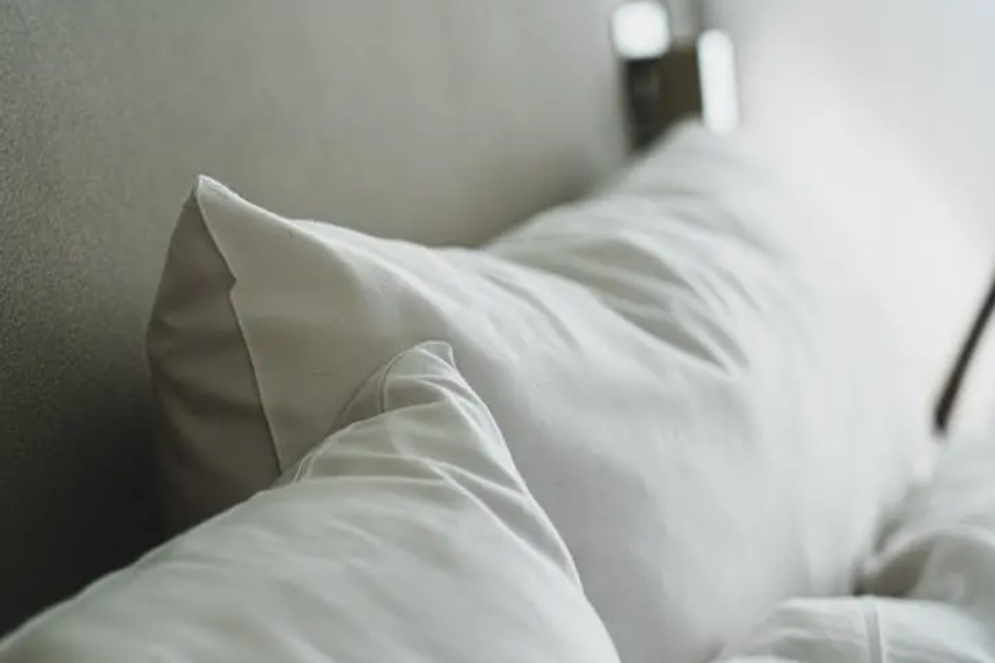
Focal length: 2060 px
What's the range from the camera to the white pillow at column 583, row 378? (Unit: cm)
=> That's 135 centimetres.
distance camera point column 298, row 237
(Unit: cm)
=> 123 centimetres.
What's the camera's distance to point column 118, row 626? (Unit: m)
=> Approximately 1.02 metres.
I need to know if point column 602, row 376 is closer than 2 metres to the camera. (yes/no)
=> Yes
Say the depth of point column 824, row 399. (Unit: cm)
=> About 160 centimetres.
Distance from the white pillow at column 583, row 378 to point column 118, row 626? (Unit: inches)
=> I'd say 17 inches.
